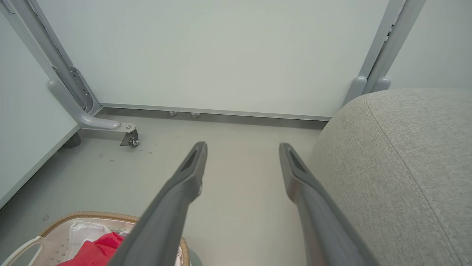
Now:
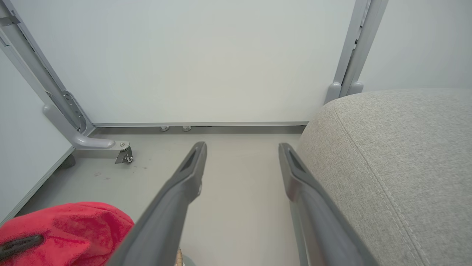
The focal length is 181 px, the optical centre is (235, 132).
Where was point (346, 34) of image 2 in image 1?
[378, 25]
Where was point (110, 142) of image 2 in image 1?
[116, 123]
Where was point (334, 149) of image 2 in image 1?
[366, 151]
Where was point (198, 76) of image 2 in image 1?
[211, 60]
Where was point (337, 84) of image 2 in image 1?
[363, 78]
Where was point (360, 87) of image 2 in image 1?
[388, 83]
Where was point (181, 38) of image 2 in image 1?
[196, 15]
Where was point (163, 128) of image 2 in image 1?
[171, 112]
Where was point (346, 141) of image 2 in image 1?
[382, 143]
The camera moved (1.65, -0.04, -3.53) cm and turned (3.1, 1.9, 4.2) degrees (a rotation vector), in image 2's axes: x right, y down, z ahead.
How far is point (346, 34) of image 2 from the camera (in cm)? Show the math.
Same point in image 1: (378, 25)
Lens distortion: too large to triangulate
Estimated depth ~ 48.6 cm
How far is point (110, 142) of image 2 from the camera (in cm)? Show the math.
Same point in image 1: (116, 123)
Lens distortion: small
Corrected for the turn = (116, 123) rotated by (-3.1, -1.9, -4.2) degrees = (107, 142)
Disparity in x = 107 - 110 = -3 px, too small to triangulate
Estimated depth ~ 65.1 cm
